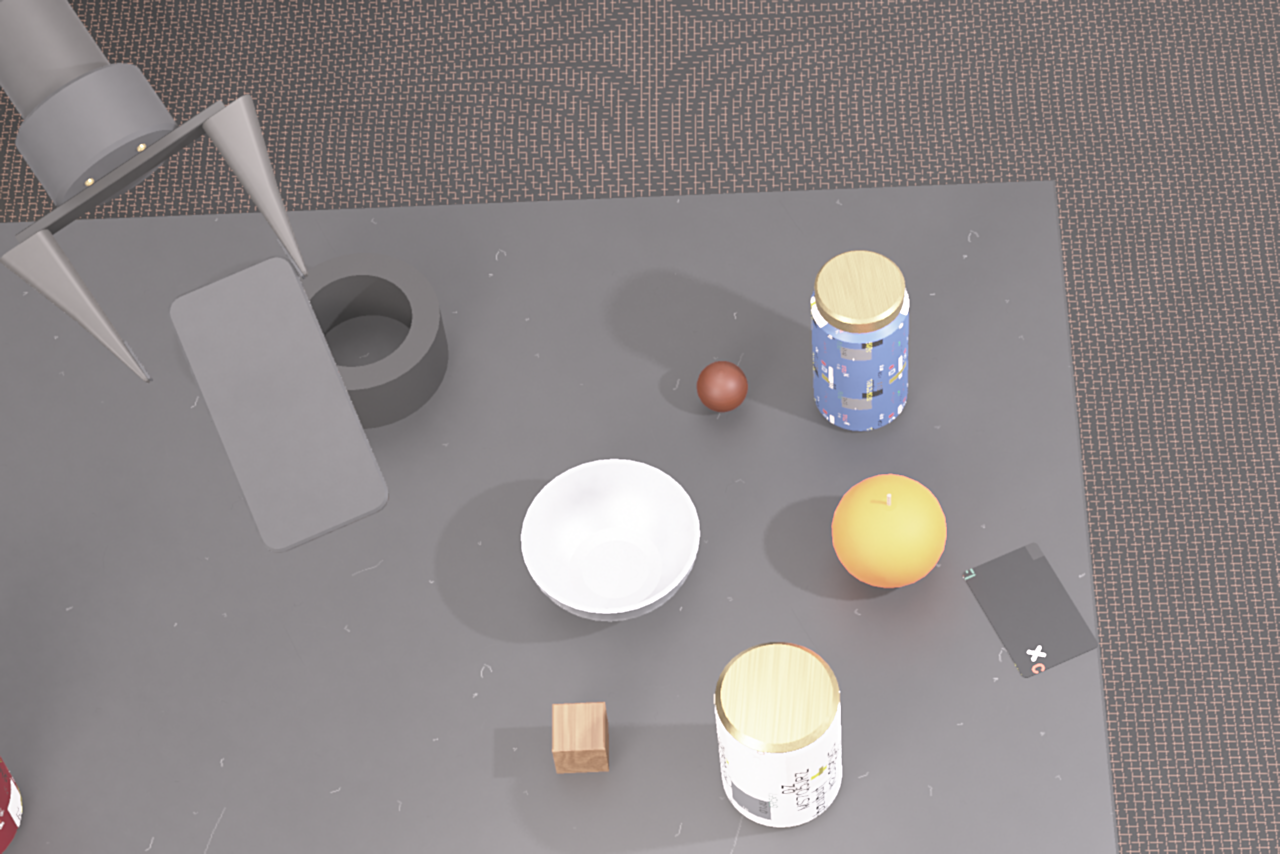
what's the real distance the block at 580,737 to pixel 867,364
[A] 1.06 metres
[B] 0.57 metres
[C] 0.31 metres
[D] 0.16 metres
[C] 0.31 metres
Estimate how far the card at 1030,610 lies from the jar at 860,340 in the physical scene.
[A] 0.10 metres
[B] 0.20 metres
[B] 0.20 metres
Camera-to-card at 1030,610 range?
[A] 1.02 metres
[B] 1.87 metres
[B] 1.87 metres
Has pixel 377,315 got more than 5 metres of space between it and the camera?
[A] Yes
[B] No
[B] No
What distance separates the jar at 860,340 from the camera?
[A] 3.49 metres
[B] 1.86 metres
[B] 1.86 metres
